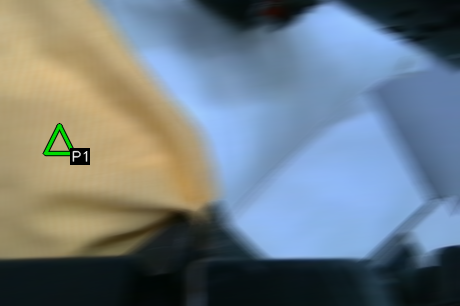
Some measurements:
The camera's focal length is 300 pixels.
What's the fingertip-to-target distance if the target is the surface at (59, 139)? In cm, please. 7.5
